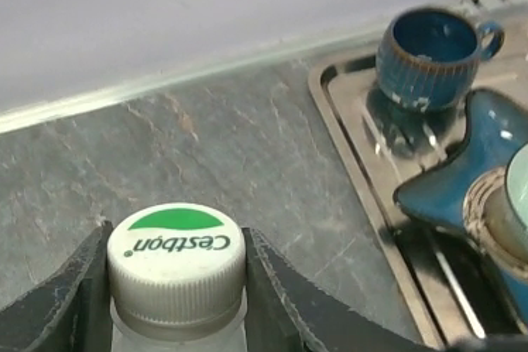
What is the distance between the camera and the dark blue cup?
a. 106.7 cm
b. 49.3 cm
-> b.
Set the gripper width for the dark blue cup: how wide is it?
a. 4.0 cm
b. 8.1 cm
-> b.
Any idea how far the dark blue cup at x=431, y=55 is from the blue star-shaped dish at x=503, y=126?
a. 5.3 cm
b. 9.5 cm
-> b.
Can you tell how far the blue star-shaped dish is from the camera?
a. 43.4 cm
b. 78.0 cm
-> a.
